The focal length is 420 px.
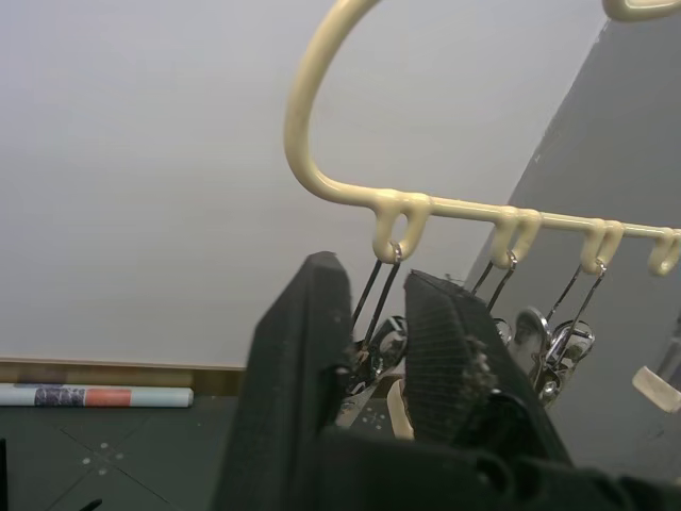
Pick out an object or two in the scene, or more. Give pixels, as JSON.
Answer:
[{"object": "end clip", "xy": [393, 343]}]

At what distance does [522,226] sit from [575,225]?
0.044 metres

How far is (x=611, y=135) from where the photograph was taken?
699mm

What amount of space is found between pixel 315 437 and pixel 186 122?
2.314 feet

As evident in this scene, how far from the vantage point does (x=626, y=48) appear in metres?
0.676

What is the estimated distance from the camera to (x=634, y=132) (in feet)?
2.180

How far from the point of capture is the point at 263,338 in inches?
2.97

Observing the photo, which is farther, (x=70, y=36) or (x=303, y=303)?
(x=70, y=36)

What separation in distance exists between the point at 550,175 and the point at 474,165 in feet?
0.479

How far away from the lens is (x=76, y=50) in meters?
0.599

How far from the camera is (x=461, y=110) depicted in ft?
2.538

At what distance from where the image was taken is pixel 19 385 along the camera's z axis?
32.30 inches

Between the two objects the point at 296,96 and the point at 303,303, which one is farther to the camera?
the point at 296,96

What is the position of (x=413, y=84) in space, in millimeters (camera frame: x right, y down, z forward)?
(124, -295, 729)

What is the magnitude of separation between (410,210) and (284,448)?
2.99 inches

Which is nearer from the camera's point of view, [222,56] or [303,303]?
[303,303]

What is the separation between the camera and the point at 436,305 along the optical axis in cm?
8.7

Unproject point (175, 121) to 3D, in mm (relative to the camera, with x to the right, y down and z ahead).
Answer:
(-268, -213, 672)
